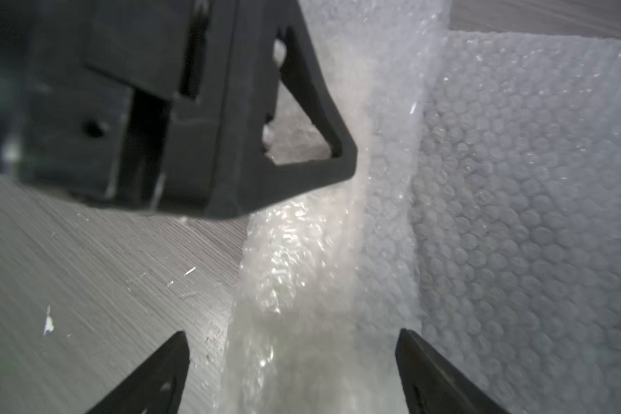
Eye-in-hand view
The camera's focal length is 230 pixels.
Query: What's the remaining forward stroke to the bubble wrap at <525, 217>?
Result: 60 millimeters in the pointing direction.
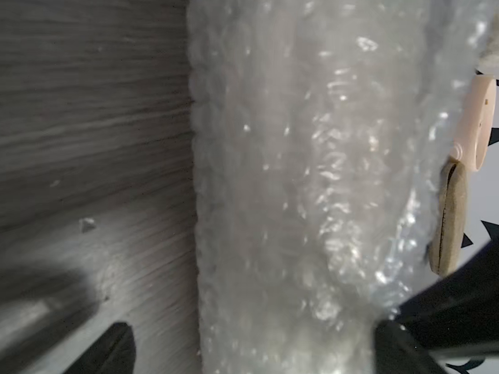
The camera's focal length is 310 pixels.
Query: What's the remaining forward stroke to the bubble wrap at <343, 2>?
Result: 12 millimeters in the pointing direction.
